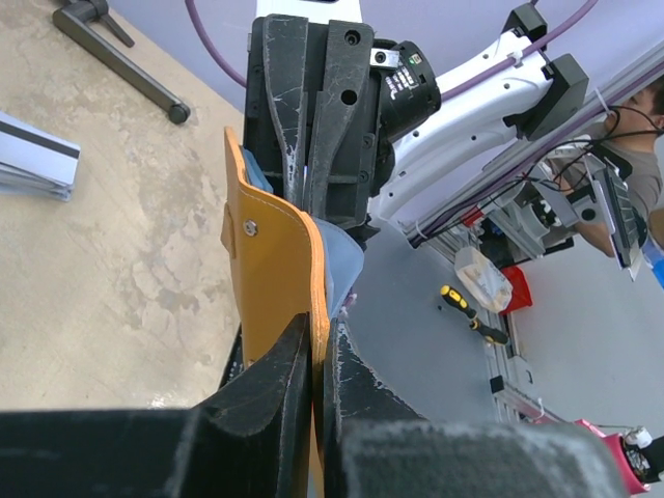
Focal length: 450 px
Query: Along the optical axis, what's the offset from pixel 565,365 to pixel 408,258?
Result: My estimate is -1.716m.
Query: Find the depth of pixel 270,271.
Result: It's roughly 0.162m from the lens.
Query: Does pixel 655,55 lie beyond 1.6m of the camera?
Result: no
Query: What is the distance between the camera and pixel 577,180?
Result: Depth: 0.807m.
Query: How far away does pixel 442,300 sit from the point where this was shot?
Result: Its depth is about 0.877m.
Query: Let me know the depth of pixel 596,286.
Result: 2.694m or so.
